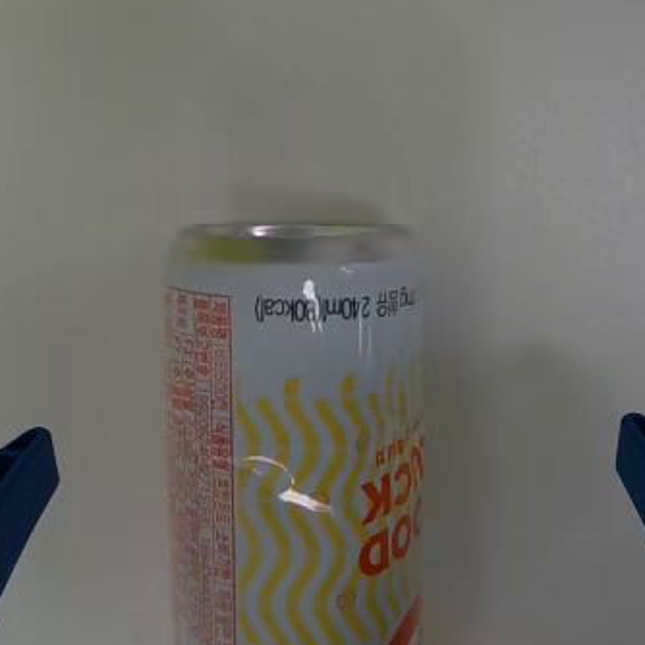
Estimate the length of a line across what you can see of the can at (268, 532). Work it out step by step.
True size: about 5.0 cm
Opposite edges: (170, 532), (421, 532)
Size in pixels = 421 - 170 = 251 px
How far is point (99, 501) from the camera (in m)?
0.190
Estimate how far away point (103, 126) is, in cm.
18.6
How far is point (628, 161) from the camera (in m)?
0.169
